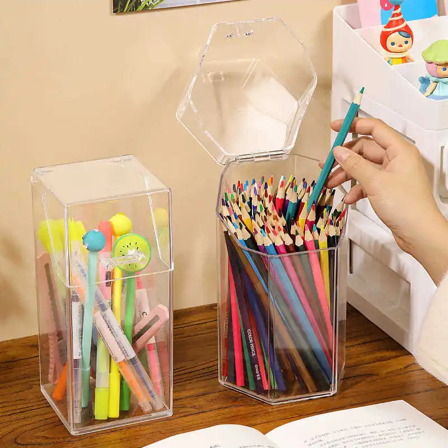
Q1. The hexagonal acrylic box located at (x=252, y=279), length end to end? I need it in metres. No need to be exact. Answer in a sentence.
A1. I'd put the hexagonal acrylic box located at (x=252, y=279) at 0.27 metres.

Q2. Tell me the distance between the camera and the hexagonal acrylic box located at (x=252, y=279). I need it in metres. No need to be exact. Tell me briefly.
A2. Roughly 0.81 metres from the viewpoint.

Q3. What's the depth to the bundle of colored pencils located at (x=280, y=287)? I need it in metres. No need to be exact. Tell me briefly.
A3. 0.80 metres.

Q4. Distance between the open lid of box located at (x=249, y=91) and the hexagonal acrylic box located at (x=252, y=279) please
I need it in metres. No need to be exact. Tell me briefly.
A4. Straight line: 0.16 metres.

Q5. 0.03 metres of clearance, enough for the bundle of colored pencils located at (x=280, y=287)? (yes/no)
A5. No.

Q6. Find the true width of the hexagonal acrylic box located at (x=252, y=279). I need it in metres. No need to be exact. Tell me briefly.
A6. 0.09 metres

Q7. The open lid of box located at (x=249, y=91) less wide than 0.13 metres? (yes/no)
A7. Yes.

